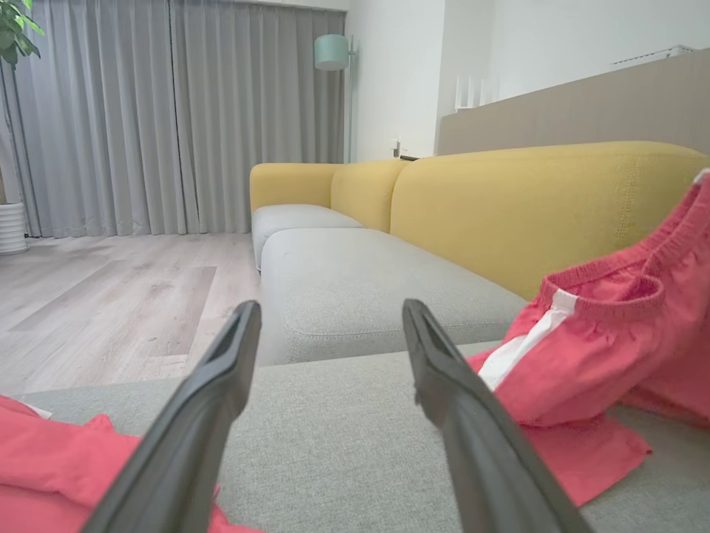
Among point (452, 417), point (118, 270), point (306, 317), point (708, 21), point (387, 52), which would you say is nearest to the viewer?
point (452, 417)

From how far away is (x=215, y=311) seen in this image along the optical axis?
1.530 meters

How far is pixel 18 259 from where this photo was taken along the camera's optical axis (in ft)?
7.383

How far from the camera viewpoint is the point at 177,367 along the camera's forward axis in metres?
1.069

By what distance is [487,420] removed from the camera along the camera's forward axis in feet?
0.219

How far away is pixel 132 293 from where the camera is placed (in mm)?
1715

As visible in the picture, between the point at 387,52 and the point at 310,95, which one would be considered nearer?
the point at 387,52

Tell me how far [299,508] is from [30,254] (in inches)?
126.43

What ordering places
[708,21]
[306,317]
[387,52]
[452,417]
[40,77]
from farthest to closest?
[40,77]
[387,52]
[708,21]
[306,317]
[452,417]

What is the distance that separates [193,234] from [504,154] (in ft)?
9.749

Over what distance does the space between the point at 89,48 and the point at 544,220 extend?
3724 mm

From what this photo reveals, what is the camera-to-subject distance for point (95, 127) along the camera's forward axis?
117.13 inches

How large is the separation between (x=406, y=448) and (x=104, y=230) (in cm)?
372.9

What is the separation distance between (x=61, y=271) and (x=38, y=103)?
1.834m

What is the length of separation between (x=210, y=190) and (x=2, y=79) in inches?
72.79

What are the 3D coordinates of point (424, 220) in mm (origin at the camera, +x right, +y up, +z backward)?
(260, 170, -1390)

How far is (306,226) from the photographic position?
171.7 centimetres

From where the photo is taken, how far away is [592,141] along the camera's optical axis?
1085 mm

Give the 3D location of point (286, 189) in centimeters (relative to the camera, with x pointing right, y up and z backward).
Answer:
(-52.5, 59.0, -276.3)

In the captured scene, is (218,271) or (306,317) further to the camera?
(218,271)

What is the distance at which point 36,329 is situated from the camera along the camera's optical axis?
128.0 centimetres

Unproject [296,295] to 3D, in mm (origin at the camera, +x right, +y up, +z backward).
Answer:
(-120, -61, -740)

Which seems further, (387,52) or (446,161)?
(387,52)
